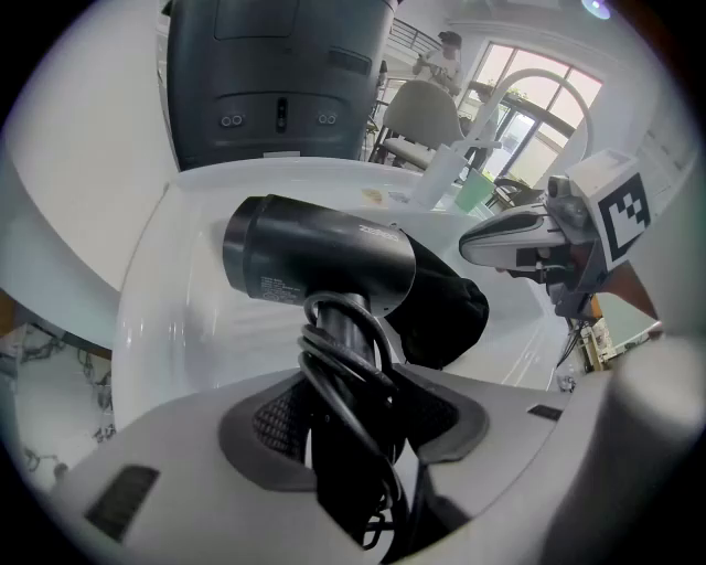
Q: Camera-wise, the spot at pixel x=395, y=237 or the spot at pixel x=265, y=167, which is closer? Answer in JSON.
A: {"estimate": "spot at pixel x=395, y=237"}
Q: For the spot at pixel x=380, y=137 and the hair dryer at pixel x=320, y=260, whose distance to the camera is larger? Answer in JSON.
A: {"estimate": "spot at pixel x=380, y=137"}
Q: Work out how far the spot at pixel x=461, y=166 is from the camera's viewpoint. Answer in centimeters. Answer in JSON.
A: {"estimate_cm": 21.6}
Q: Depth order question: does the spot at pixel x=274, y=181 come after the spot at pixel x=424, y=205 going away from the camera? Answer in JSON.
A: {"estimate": false}
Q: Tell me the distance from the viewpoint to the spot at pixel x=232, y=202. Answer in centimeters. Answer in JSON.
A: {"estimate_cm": 17.2}
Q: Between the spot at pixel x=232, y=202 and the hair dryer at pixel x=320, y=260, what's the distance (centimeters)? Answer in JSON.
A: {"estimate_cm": 17.4}
